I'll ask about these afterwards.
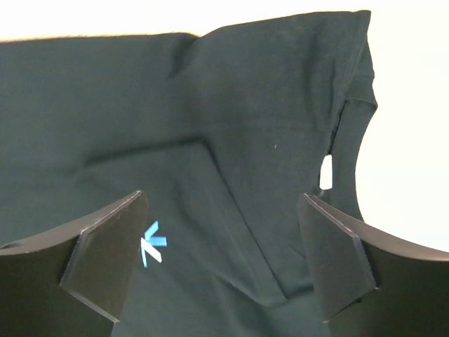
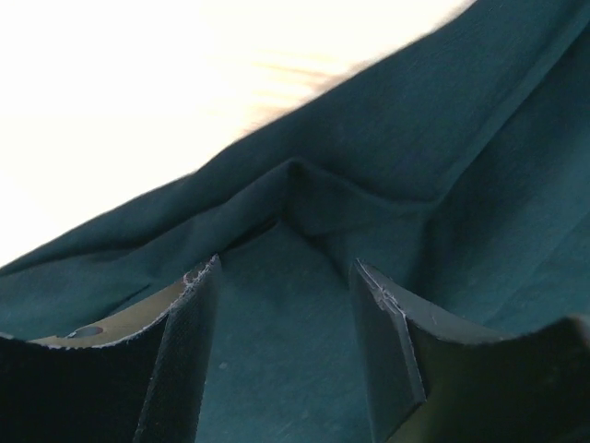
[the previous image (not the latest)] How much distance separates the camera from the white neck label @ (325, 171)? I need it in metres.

0.265 meters.

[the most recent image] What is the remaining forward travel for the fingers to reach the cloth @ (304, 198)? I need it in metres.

About 0.022 meters along the axis.

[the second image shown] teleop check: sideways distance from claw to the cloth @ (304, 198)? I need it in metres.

0.007 meters right, approximately.

